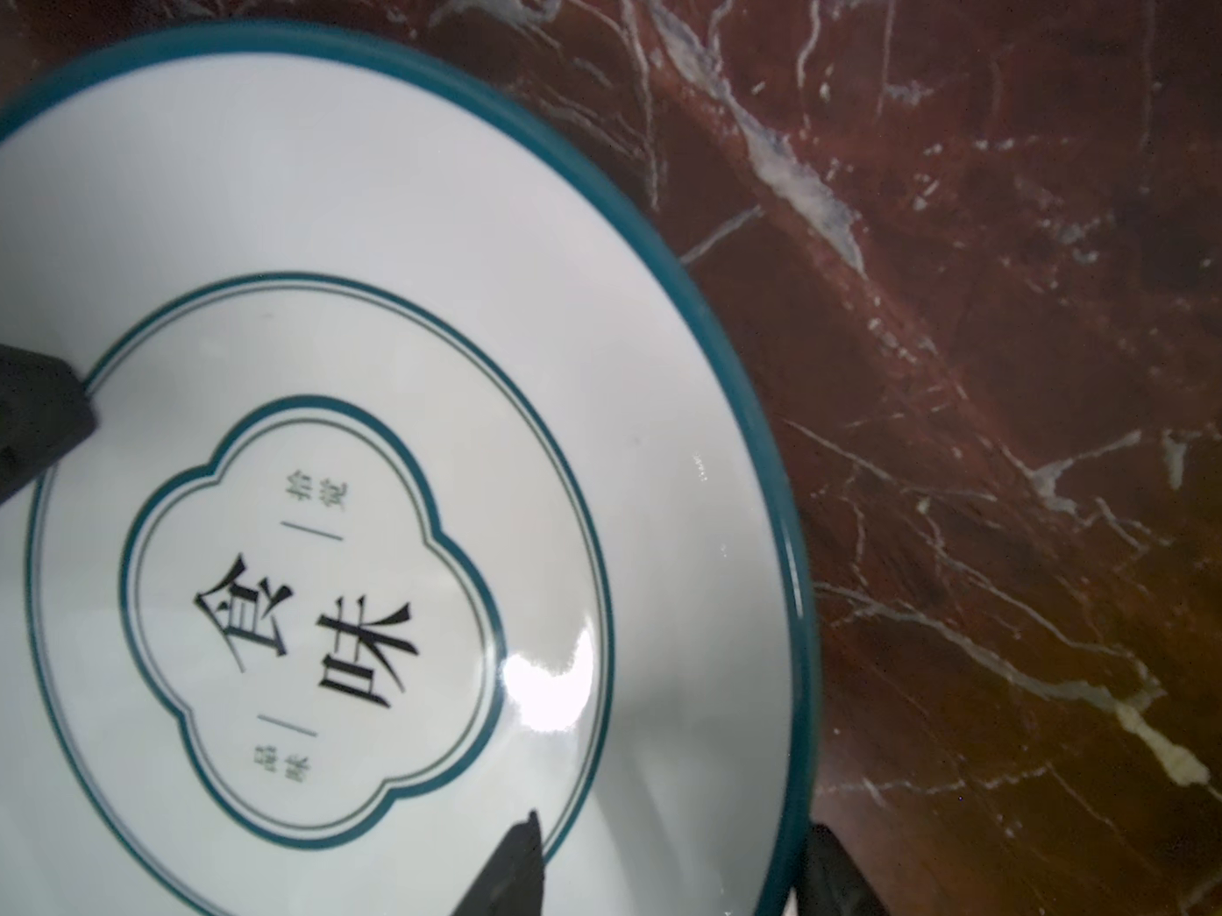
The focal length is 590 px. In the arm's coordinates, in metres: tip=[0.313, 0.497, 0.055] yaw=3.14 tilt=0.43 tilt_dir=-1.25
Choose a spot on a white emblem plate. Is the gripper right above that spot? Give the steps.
White emblem plate: at (319, 564)
Spot straight below the gripper: (669, 794)
Gap right in the image ≈ -0.074 m
Gap up in the image ≈ 0.040 m
Image right, in the arm's axes = (cos(yaw), sin(yaw)) = (cos(3.14), sin(3.14)) = (-1.000, 0.002)
Image up, in the arm's axes = (-sin(yaw), cos(yaw)) = (-0.002, -1.000)
Move = gap right × image right + gap up × image up = -0.074 × (-1.000, 0.002) + 0.040 × (-0.002, -1.000) = (0.074, -0.040) m
Goal = tip + move = (0.313, 0.497) + (0.074, -0.040) = (0.387, 0.457) m
Length of the move = √(0.074² + (-0.040)²) = 0.084 m
Lined up (within 0.02 m)? 0.084 ≥ 0.02, so no
